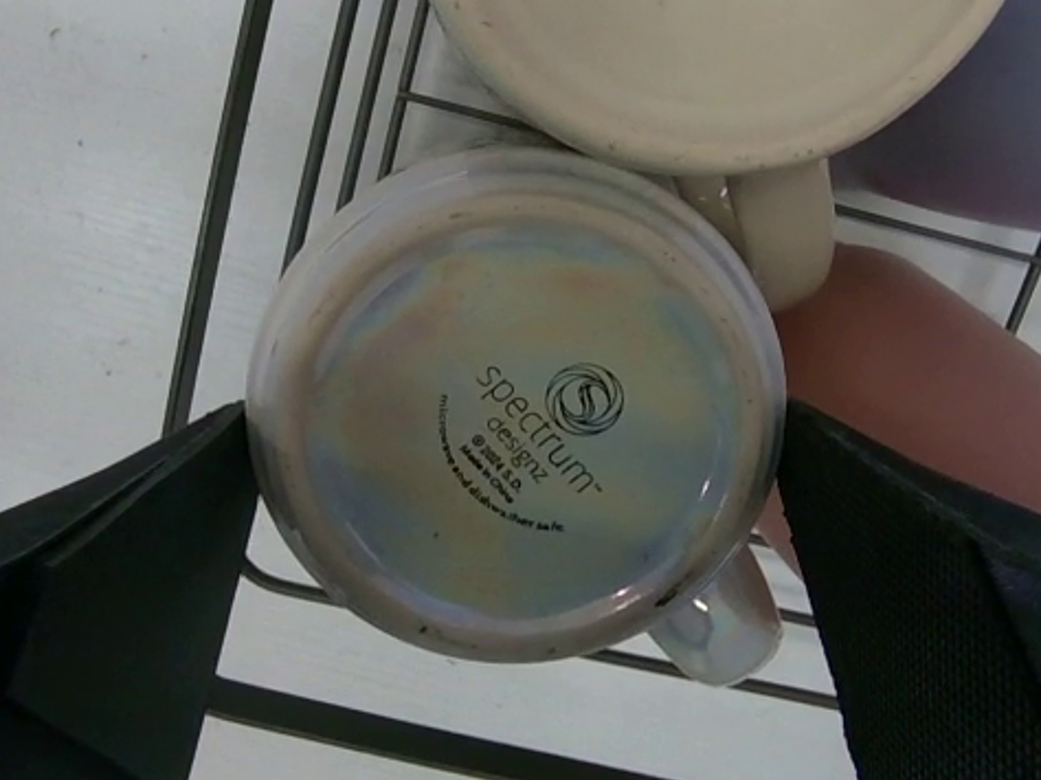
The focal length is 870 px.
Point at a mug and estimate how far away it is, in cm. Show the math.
Location: (519, 390)
Edge pixels: (251, 379), (778, 430)
Apparent size = √((778 − 251)² + (430 − 379)²) = 529 px
Physical size ≈ 8.1 cm
Distance from the camera = focal length × physical size / apparent size = 870 × 8.1 / 529 = 13.3 cm
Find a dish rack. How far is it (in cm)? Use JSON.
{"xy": [394, 93], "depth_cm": 25.6}
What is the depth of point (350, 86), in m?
0.256
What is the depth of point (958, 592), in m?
0.084
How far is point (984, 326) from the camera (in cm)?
18.1
